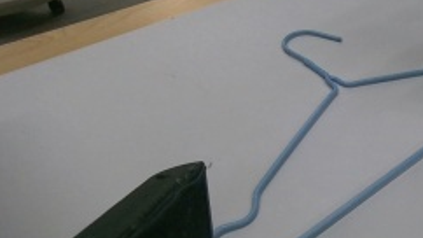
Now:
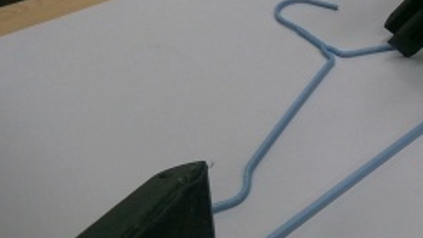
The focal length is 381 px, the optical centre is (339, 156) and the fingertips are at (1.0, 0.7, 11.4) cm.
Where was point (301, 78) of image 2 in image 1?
[306, 106]
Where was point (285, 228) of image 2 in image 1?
out of view
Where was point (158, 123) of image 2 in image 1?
[172, 148]
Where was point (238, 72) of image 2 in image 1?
[248, 101]
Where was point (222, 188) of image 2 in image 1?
[231, 209]
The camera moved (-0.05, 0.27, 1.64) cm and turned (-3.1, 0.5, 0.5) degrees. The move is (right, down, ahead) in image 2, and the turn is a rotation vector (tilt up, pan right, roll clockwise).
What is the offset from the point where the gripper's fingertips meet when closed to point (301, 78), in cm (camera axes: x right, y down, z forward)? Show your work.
Same point in image 1: (306, 106)
Lens distortion: small
With the camera's turn undone = (306, 106) rotated by (3.1, -0.5, -0.5) degrees = (302, 85)
Shift in y = 85 - 78 = 7 px, too small to triangulate
Estimated depth ~ 30.3 cm
Right of the camera = (x - centre x) * depth / focal length = (301 - 339) * 30.3 / 381 = -3.0 cm
Down from the camera = (y - centre y) * depth / focal length = (78 - 156) * 30.3 / 381 = -6.2 cm
Offset = (right, down, depth) - fingertips = (-3.0, -6.2, 30.3) - (1.0, 0.7, 11.4) = (-4.0, -6.9, 18.9) cm
Between the fingers? no
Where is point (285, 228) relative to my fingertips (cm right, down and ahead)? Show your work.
Same point in image 1: out of view, so can't triangulate
Estimated depth ~ 21.8 cm
Right of the camera = (x - centre x) * depth / focal length = (285 - 339) * 21.8 / 381 = -3.1 cm
Down from the camera = (y - centre y) * depth / focal length = (228 - 156) * 21.8 / 381 = 4.1 cm
Offset = (right, down, depth) - fingertips = (-3.1, 4.1, 21.8) - (1.0, 0.7, 11.4) = (-4.1, 3.4, 10.4) cm
Between the fingers? no
